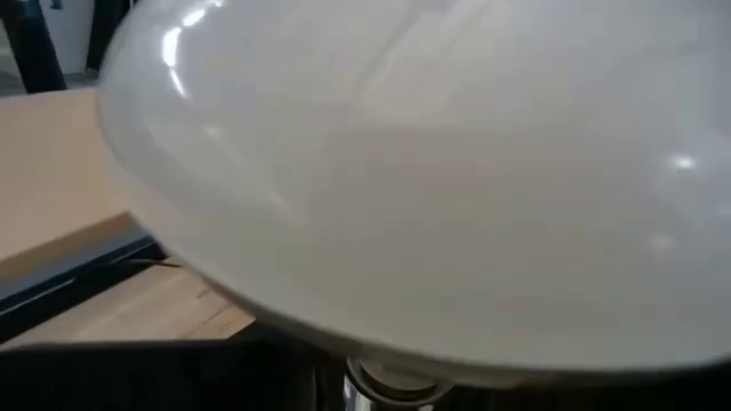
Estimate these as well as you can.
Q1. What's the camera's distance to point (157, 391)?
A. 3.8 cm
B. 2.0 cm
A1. A

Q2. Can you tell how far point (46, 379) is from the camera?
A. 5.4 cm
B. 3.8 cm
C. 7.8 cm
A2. B

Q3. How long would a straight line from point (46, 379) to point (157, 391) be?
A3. 1.1 cm

